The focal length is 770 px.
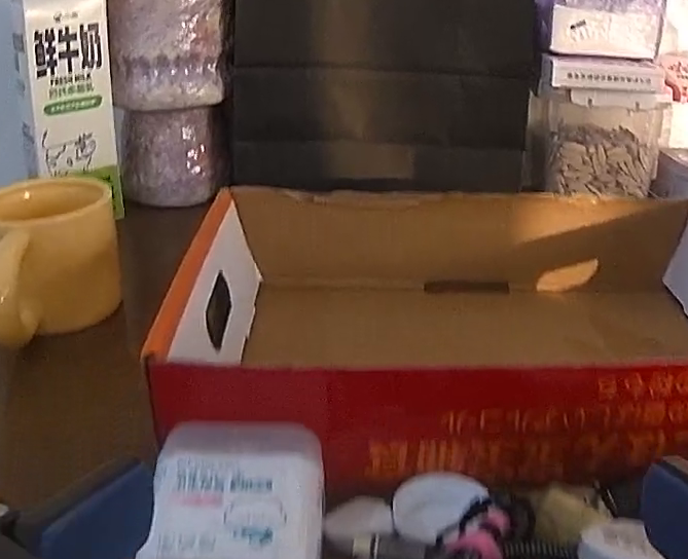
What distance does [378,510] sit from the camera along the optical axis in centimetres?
29.5

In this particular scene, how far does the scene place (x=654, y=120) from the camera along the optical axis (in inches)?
24.25

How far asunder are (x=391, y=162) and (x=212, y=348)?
0.33 m

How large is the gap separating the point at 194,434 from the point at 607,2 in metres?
0.48

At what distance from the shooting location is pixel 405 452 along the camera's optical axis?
0.31 m

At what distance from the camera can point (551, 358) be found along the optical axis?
437 millimetres

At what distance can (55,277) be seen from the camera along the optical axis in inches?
17.36

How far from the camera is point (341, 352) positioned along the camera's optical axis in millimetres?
443

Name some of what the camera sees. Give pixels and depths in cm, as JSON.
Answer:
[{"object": "milk carton", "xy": [66, 68], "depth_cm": 58.1}, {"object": "yellow mug", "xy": [50, 258], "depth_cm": 43.5}, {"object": "white plastic container", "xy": [230, 530], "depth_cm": 24.5}, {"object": "red cardboard box", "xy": [508, 412], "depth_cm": 29.7}, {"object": "black paper bag", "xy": [385, 22], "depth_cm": 61.4}, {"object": "seed jar", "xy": [595, 129], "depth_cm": 62.6}]

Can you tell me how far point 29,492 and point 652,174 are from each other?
1.858ft

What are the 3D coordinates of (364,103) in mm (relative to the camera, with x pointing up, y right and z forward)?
(149, 16, 639)

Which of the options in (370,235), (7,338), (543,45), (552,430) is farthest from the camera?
(543,45)

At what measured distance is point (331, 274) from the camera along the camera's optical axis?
0.51 metres

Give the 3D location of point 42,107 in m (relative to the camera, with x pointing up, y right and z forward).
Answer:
(0.139, -0.246, 0.581)

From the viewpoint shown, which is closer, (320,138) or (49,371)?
(49,371)

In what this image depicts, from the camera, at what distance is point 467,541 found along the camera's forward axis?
0.26m

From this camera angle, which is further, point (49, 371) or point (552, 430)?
point (49, 371)

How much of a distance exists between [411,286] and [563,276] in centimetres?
10.5
